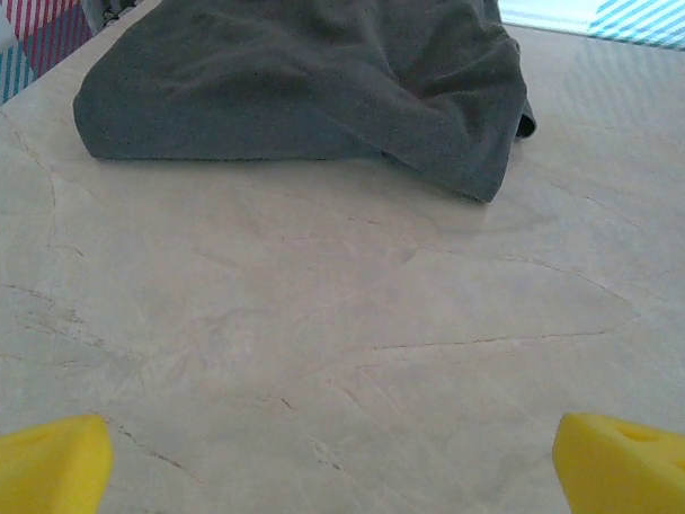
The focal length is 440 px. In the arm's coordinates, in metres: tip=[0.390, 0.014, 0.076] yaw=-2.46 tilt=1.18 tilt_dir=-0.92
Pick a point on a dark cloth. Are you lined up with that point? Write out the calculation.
Dark cloth: at (414, 81)
Where the gripper would land, going straight down: (317, 510)
Gap right in the image ≈ 0.046 m
Gap up in the image ≈ 0.191 m
Image right, in the arm's axes = (cos(yaw), sin(yaw)) = (cos(-2.46), sin(-2.46)) = (-0.777, -0.630)
Image up, in the arm's axes = (-sin(yaw), cos(yaw)) = (0.630, -0.777)
Move = gap right × image right + gap up × image up = 0.046 × (-0.777, -0.630) + 0.191 × (0.630, -0.777) = (0.085, -0.177) m
Target = tip + move = (0.390, 0.014) + (0.085, -0.177) = (0.475, -0.163) m
Distance to move = √(0.085² + (-0.177)²) = 0.196 m
Lined up (within 0.02 m)? 0.196 ≥ 0.02, so no
